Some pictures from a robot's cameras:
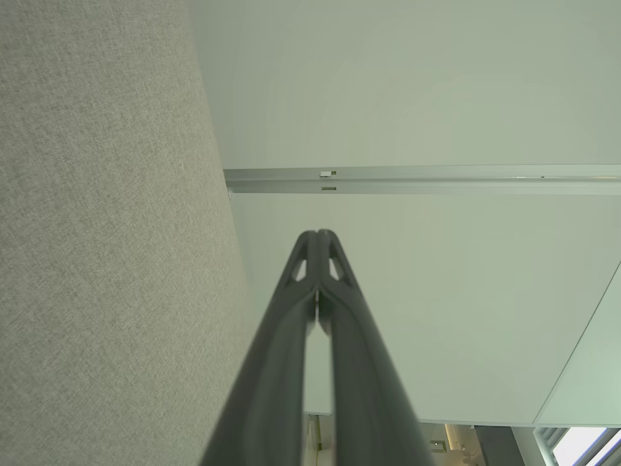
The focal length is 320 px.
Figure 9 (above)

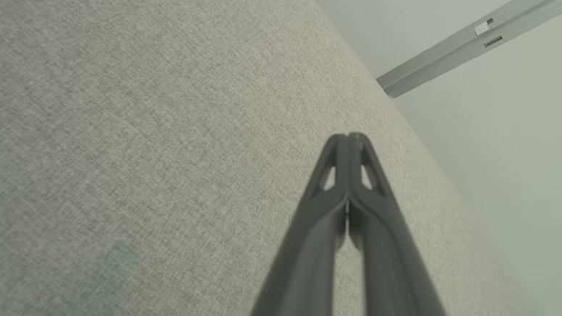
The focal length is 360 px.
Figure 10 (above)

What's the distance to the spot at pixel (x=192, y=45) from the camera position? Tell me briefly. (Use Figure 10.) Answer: Approximately 19.4 centimetres.
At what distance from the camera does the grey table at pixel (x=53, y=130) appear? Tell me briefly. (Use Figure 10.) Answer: The depth is 13.9 centimetres.
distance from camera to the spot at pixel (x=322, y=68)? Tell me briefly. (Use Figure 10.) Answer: It's 28.0 centimetres away.
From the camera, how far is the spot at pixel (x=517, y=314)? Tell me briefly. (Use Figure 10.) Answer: The spot at pixel (x=517, y=314) sits about 40.1 centimetres away.
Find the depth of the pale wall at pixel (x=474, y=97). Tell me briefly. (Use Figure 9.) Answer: It's roughly 59.8 centimetres from the lens.
